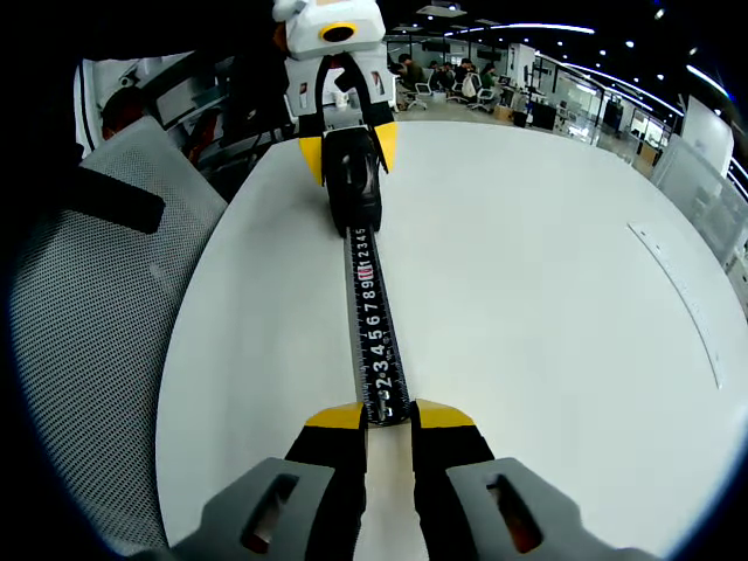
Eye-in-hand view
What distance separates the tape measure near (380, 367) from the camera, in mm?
129 millimeters
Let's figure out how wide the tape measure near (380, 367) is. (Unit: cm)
2.1 centimeters
